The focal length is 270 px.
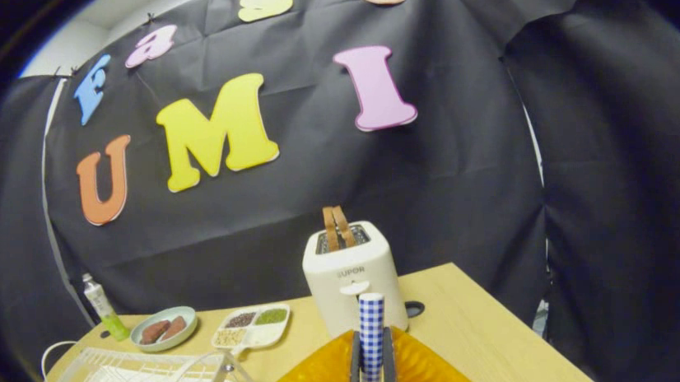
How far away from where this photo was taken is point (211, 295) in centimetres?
62.6

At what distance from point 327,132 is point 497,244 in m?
0.560

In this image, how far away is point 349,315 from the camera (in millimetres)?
297

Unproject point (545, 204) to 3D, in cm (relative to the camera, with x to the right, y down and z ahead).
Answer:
(57.9, 2.1, 58.9)

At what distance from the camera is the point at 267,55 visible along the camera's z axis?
0.658 m

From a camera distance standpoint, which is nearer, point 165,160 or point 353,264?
point 353,264

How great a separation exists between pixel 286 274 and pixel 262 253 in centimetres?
8.7

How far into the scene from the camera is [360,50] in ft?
2.110

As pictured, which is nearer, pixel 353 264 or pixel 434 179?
pixel 353 264

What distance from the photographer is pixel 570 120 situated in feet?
1.397

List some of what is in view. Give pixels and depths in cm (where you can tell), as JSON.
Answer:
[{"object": "orange ribbed plate", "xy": [427, 373], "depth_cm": 7.3}, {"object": "small bottle", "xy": [103, 305]}, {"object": "spoon", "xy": [370, 344], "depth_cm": 10.5}, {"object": "white toaster", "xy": [353, 274], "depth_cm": 29.3}]

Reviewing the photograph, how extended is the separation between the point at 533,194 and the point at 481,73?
42.5 cm

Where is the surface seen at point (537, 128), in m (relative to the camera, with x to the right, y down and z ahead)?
(0.525, -0.226, 0.558)

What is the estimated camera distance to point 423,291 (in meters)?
0.448

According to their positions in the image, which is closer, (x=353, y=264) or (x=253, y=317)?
(x=353, y=264)

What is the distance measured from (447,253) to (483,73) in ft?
1.983

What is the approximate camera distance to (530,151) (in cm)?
59.3

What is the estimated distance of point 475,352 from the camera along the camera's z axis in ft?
0.763
